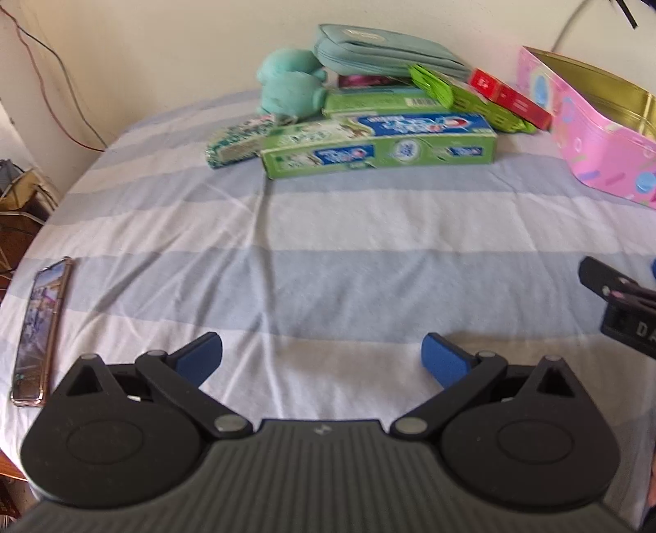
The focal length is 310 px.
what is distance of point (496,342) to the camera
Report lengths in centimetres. Close to 14.1 centimetres.
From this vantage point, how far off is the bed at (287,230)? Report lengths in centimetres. About 21.7 centimetres from the camera.
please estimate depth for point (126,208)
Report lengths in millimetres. 288 millimetres from the camera.
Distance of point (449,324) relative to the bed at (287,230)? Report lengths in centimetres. Best guess: 12.7 centimetres.
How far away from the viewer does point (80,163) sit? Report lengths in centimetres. Roughly 51.5 centimetres.
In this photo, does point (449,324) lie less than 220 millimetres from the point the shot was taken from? Yes
